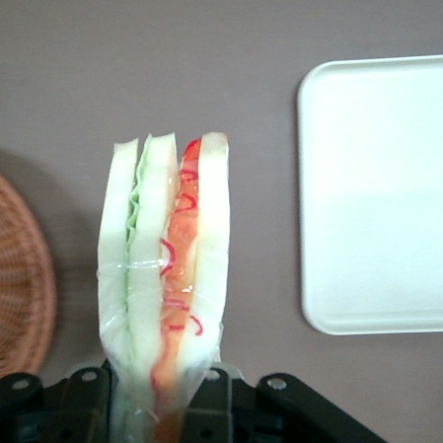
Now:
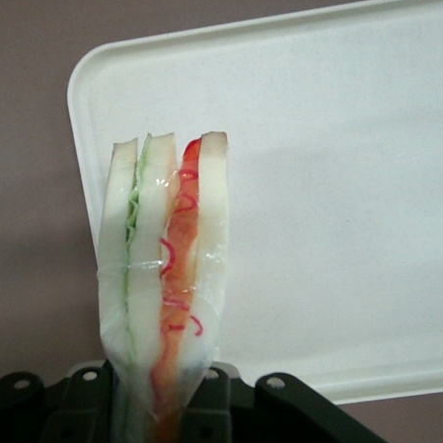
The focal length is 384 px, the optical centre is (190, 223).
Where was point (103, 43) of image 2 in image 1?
[323, 57]
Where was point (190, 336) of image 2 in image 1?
moved
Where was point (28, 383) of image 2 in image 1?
on the gripper
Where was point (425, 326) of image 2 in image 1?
out of view
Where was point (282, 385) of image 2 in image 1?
on the gripper
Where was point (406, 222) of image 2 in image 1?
out of view
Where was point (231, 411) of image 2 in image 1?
on the gripper
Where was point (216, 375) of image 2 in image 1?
on the gripper
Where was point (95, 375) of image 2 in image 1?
on the gripper
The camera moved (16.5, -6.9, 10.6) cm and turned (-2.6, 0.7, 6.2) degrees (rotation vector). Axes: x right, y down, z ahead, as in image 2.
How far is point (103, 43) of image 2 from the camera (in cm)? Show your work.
In image 1: (323, 57)
Lens distortion: small
With the camera's turn undone = (323, 57) rotated by (2.6, -0.7, -6.2) degrees = (301, 23)
Parallax in x = 301 − 103 = 198 px
Pixels from centre = 301 − 190 = 111 px
Depth = (focal length × move right − pixels from centre × move ahead) / parallax = (384 × 16.5 − 111 × 10.6) / 198 = (6336 − 1176.6) / 198 = 5159.4 / 198 = 26.1 cm
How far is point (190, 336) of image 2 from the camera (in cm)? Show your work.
In image 1: it moved, so can't triangulate
Depth by eye ≈ 11.2 cm
